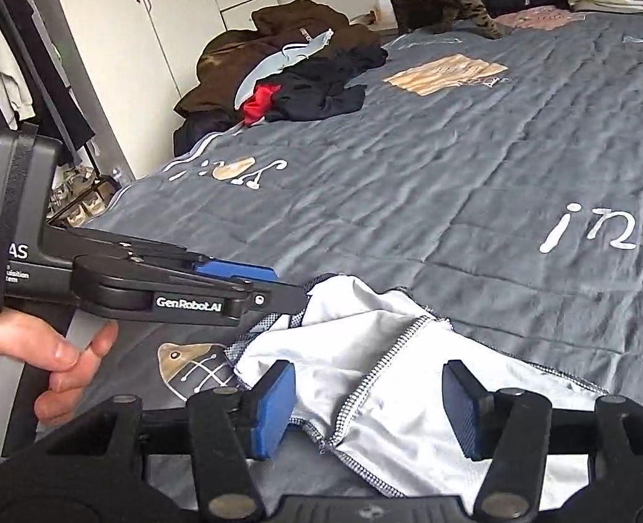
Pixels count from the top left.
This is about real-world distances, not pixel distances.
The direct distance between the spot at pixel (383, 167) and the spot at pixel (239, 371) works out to 29.9 cm.
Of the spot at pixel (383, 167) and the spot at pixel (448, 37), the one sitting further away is the spot at pixel (448, 37).
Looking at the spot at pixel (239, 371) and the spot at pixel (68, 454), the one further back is the spot at pixel (239, 371).
